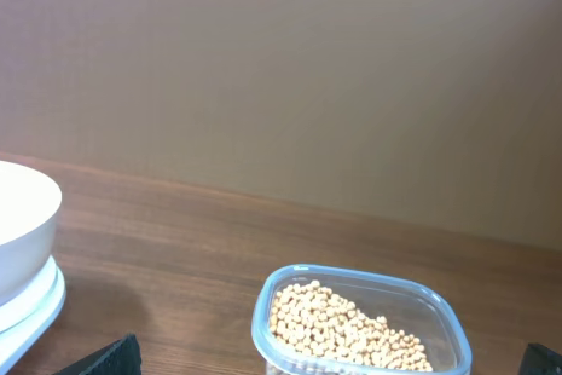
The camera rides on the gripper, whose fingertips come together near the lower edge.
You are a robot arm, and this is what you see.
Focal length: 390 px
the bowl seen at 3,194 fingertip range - 37 centimeters
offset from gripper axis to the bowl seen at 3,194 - left: 28 centimeters / down: 5 centimeters
